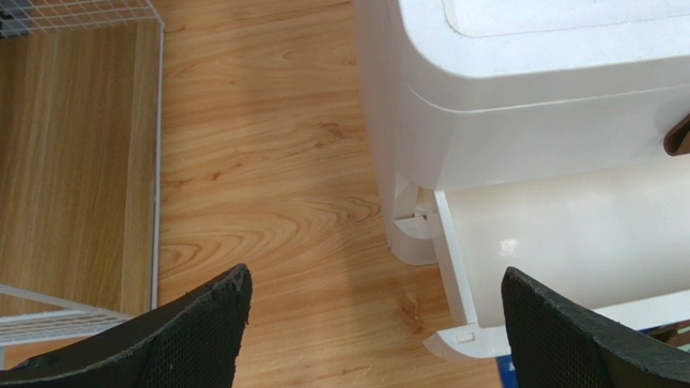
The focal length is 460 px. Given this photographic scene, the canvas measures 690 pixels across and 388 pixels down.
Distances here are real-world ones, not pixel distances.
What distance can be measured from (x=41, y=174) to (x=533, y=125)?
417 mm

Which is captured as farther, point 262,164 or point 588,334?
point 262,164

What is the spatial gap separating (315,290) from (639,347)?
312 millimetres

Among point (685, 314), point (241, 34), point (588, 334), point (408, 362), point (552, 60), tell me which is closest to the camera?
point (588, 334)

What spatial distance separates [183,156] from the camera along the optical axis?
434 millimetres

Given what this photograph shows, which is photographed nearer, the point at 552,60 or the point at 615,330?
the point at 615,330

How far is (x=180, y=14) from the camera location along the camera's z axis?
49.9 cm

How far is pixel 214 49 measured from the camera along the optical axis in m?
0.479

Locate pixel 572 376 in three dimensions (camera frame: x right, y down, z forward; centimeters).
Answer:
(4.7, 3.8, 8.9)

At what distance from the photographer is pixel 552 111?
0.581 feet

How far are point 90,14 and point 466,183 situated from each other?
441 millimetres

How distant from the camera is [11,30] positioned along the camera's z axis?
483 millimetres

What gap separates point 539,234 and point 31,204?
0.413m

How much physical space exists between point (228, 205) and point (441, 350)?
0.809ft

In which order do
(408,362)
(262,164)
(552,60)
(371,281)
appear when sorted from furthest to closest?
(262,164) → (371,281) → (408,362) → (552,60)

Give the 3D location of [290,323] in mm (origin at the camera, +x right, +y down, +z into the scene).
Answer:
(-43, 104, 368)

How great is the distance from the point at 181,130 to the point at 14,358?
0.750ft

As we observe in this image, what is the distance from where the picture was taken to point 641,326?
0.676 feet

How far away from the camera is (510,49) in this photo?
0.512ft

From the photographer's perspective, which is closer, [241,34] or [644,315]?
[644,315]

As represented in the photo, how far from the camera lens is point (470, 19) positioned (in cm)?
16.6

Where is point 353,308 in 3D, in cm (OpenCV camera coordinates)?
(0.7, 9.2, 36.9)

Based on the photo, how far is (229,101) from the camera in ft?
1.489
